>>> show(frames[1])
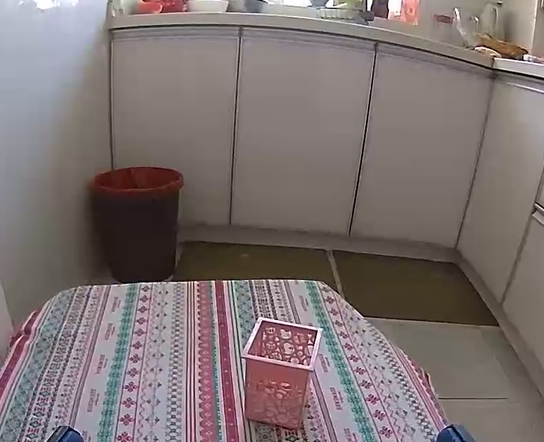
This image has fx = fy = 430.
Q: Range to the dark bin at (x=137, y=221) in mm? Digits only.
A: 1151
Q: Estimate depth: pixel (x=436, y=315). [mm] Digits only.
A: 1208
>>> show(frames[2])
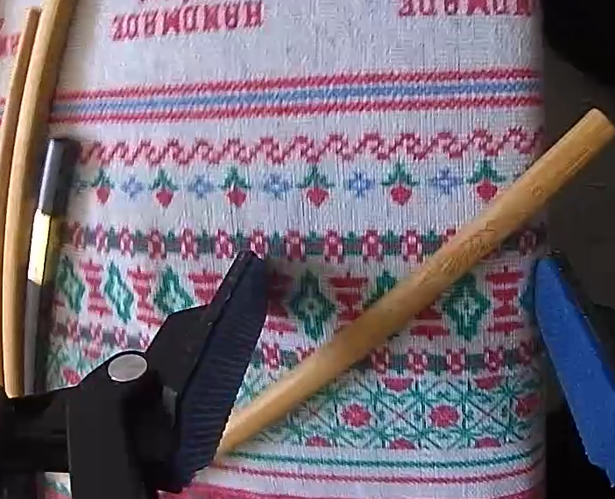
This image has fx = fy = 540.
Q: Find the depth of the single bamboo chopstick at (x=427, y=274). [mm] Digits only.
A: 113
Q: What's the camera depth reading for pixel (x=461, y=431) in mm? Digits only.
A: 126
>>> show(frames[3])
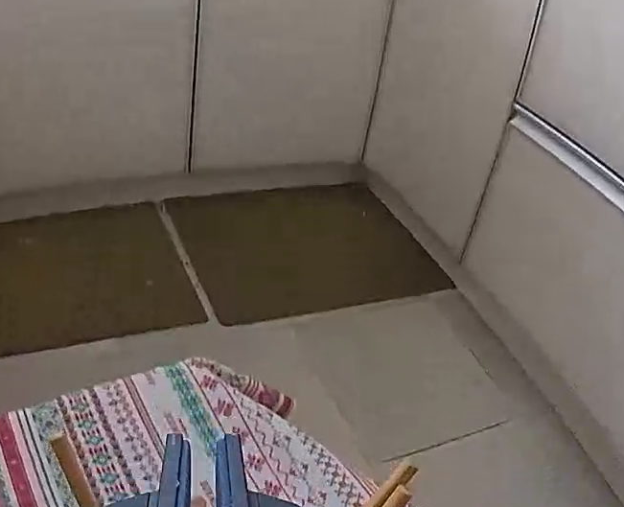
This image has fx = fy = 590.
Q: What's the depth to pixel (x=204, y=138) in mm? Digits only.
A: 1168
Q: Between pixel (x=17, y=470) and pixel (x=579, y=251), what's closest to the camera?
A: pixel (x=17, y=470)
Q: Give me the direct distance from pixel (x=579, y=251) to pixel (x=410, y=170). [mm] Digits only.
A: 455
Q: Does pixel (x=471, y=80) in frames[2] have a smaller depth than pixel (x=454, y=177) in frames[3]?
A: yes
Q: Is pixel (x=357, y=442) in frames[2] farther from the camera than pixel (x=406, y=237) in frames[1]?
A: no
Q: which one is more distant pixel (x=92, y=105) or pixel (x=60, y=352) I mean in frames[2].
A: pixel (x=60, y=352)
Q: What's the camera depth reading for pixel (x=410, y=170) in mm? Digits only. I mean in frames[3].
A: 1211
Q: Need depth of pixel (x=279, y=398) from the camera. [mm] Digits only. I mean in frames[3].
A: 616
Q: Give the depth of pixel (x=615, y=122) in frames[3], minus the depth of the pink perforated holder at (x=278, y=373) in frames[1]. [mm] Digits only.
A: 301
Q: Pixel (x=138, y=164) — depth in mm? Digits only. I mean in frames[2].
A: 126
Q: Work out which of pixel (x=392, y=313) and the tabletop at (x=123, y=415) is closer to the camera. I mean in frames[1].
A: tabletop at (x=123, y=415)
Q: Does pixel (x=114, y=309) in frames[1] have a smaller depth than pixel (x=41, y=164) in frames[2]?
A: no
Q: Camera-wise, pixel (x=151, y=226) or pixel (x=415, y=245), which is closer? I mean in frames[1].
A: pixel (x=151, y=226)
